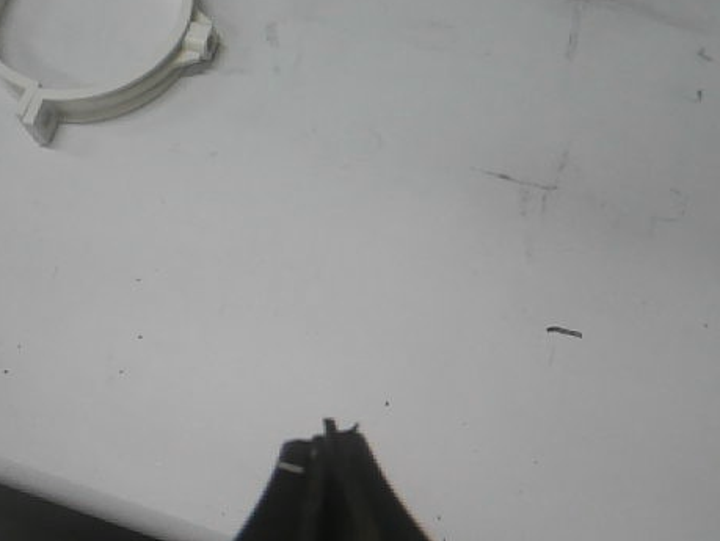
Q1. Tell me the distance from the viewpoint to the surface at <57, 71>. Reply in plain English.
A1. 0.415 m from the camera.

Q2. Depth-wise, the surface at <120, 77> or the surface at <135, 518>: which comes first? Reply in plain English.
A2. The surface at <135, 518> is nearer the lens.

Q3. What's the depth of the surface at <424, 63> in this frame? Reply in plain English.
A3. 0.416 m.

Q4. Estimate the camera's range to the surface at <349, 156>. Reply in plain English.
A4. Somewhere near 0.394 m.

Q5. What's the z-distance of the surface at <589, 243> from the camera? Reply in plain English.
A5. About 0.374 m from the camera.

